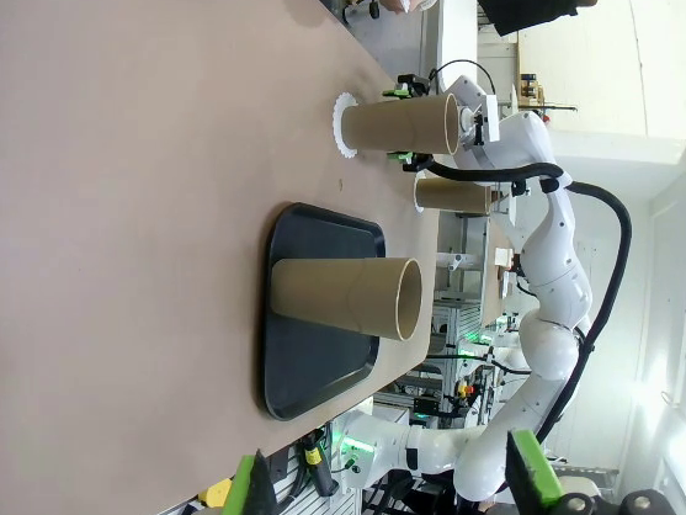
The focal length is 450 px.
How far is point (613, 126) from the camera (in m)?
3.490
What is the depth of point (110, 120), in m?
0.269
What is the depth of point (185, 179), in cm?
35.4
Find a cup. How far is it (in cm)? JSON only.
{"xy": [371, 296], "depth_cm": 42.7}
